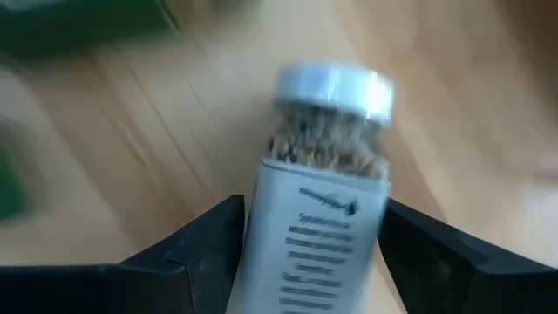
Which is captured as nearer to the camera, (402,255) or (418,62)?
(402,255)

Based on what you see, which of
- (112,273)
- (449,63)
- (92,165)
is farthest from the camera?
(449,63)

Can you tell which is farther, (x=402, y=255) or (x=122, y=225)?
(x=122, y=225)

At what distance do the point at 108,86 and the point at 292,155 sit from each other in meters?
0.088

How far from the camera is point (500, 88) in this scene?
0.142m

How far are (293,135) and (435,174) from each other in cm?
8.9

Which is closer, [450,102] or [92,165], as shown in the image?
[92,165]

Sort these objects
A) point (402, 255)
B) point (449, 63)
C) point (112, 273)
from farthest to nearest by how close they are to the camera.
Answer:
point (449, 63), point (402, 255), point (112, 273)

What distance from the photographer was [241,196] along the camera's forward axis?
0.106 m

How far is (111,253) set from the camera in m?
0.120

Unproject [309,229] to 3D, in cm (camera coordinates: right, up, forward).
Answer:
(0.7, -2.1, 8.3)

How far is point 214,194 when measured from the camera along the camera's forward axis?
0.411 ft

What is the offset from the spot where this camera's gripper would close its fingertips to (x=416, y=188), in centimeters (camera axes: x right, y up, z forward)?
(5.4, 0.4, 2.9)

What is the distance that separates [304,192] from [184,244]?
3.5 centimetres

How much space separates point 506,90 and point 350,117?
0.354 feet

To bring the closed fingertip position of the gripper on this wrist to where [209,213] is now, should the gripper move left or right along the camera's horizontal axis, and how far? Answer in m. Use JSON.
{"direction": "left", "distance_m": 0.034}

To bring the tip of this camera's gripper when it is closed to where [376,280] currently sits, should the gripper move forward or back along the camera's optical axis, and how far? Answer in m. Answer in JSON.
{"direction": "forward", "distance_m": 0.028}

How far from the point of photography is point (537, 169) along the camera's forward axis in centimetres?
14.7

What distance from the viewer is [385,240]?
94 millimetres

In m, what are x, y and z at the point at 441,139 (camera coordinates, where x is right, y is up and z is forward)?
(0.078, 0.009, 0.139)

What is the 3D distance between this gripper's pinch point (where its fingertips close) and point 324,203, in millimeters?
27

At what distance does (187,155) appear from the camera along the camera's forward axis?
0.123 meters

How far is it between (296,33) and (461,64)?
84 millimetres

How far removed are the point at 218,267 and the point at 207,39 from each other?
0.309 ft

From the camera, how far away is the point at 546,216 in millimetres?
149

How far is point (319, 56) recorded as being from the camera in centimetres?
12.9

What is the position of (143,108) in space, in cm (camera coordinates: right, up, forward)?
(-6.0, 2.1, 12.0)
